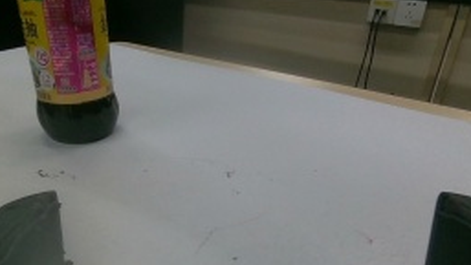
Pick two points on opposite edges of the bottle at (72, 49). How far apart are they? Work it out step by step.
Actual span ~ 5.6 cm
Opposite edges: (31, 54), (109, 45)
Span in the image = sqrt((109 - 31)**2 + (54 - 45)**2) = 79 px
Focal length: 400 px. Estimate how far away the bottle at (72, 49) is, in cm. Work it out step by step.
Depth = focal length * actual span / span in the image = 400 * 5.6 / 79 = 28.4 cm
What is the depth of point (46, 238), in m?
0.080
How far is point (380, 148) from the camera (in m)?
0.325
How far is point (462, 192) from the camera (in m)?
0.270
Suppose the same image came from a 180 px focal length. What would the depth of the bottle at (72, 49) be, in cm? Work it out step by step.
Depth = focal length * actual span / span in the image = 180 * 5.6 / 79 = 12.8 cm
